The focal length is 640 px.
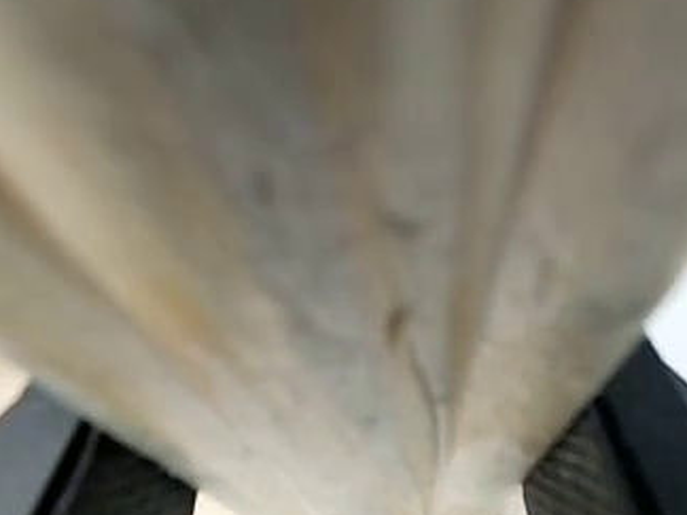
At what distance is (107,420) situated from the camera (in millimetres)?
66

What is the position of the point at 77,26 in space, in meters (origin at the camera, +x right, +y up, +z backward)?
(-0.014, 0.012, -0.035)

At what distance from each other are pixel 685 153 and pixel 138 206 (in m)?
0.037

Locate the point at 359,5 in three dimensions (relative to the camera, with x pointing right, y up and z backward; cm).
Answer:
(0.1, 1.3, -3.4)

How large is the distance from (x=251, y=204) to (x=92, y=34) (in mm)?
14

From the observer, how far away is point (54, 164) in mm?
43

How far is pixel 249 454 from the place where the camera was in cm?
6.9

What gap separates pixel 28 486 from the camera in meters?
0.061

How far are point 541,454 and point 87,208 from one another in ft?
0.173

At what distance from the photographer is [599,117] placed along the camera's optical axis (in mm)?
39

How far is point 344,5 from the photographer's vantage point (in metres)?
0.034

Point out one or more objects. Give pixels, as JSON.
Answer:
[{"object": "leg", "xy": [361, 153]}]

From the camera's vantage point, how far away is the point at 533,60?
37mm

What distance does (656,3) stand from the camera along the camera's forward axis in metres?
0.034
